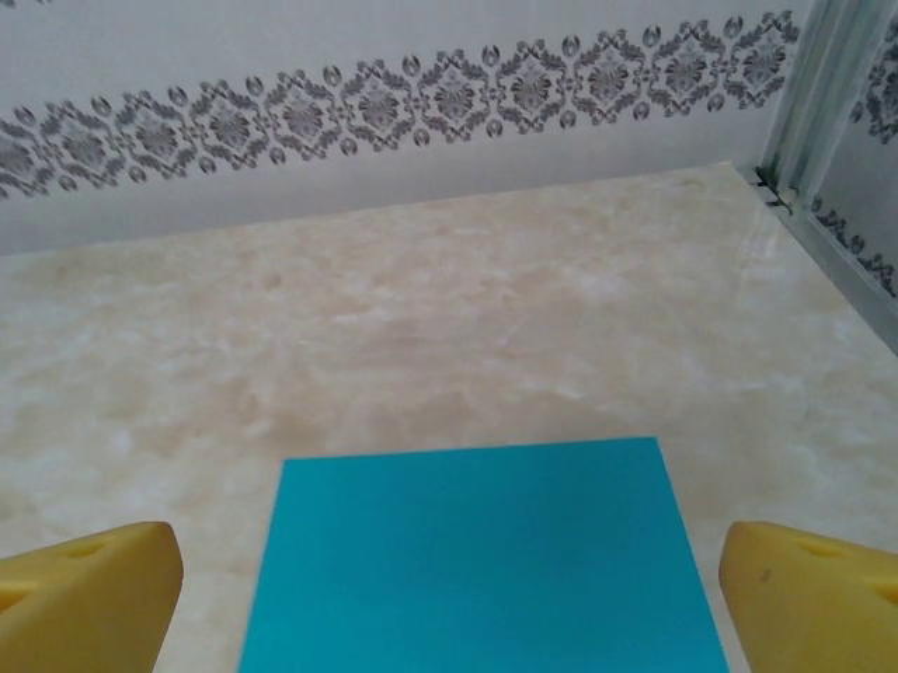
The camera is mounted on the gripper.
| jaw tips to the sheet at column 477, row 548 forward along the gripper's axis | 11.7cm |
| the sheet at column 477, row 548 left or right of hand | right |
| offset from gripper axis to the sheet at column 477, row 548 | right by 1.3cm, down by 12.2cm |
